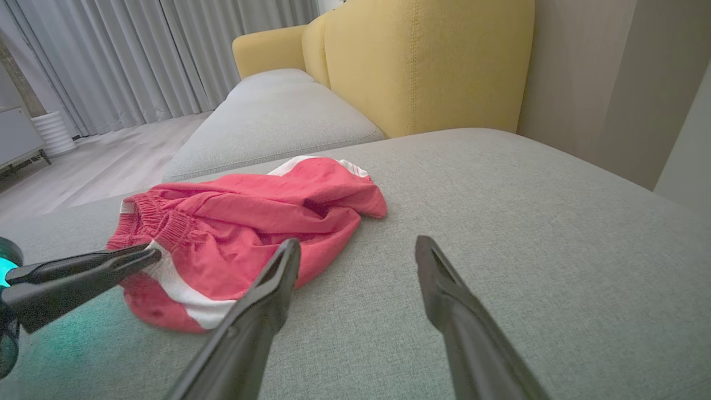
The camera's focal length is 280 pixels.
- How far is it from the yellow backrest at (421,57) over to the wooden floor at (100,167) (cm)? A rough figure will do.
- Roughly 246 centimetres
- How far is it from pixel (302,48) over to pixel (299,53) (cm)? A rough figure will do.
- Roughly 6 centimetres
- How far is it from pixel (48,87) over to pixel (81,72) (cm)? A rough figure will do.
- Roughly 37 centimetres
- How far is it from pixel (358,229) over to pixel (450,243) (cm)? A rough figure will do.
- Roughly 9 centimetres
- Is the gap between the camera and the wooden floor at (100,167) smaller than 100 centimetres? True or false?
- False
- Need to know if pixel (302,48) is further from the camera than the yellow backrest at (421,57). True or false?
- True
